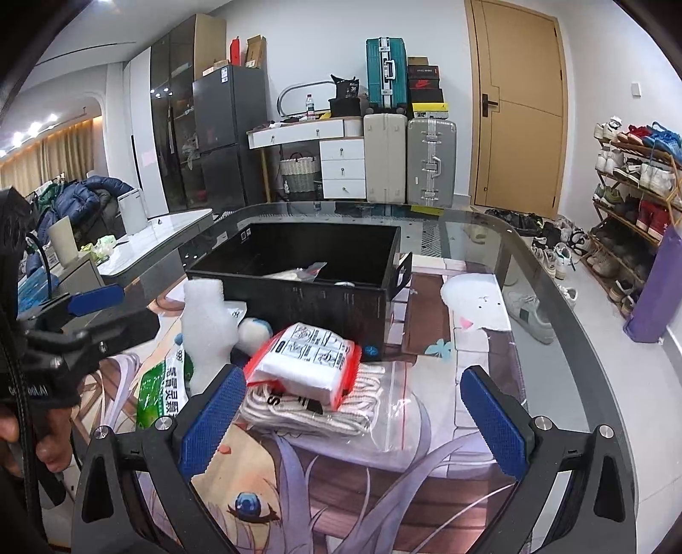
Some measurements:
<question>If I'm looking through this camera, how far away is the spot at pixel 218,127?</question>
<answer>Estimated at 170.5 centimetres.</answer>
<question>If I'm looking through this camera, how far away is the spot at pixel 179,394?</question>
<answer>Estimated at 15.3 centimetres.</answer>
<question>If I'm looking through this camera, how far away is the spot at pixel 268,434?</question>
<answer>Estimated at 15.3 centimetres.</answer>
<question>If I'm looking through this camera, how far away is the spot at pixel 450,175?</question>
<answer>Estimated at 159.2 centimetres.</answer>
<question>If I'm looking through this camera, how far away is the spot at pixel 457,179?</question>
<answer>Estimated at 202.6 centimetres.</answer>
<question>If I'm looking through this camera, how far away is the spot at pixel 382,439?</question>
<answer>Estimated at 15.0 centimetres.</answer>
